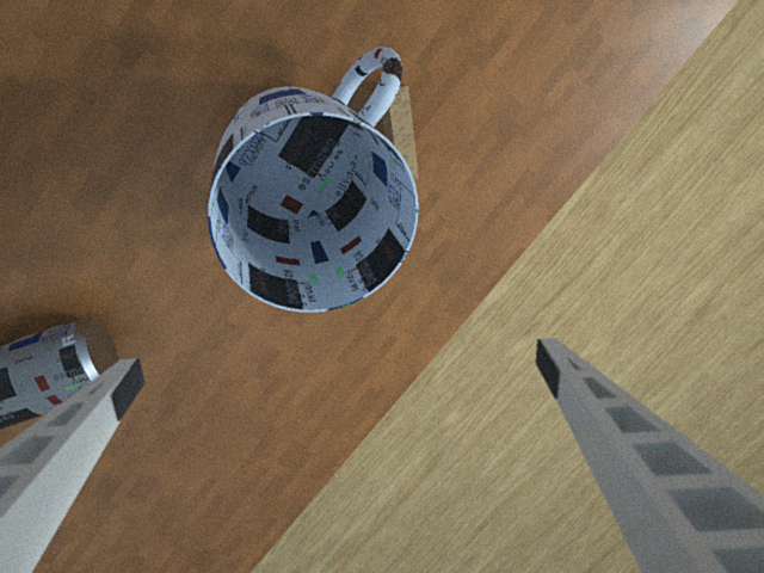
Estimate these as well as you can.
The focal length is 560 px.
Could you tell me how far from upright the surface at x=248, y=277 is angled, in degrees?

0°

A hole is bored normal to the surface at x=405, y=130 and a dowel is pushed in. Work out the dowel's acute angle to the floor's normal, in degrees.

0°

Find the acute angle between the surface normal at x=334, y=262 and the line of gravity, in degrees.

88°

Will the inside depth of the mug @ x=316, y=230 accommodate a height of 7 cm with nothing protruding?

yes

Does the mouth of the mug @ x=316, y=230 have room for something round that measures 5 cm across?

yes

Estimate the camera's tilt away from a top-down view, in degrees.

30°

